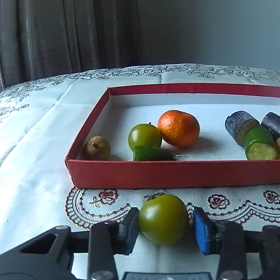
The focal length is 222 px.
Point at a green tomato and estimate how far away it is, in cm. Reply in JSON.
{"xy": [163, 221], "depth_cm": 13.0}
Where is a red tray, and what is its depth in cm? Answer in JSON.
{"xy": [212, 174], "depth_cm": 18.4}
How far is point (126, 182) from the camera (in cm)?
19.0
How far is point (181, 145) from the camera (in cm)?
23.5
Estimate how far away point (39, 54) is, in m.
0.61
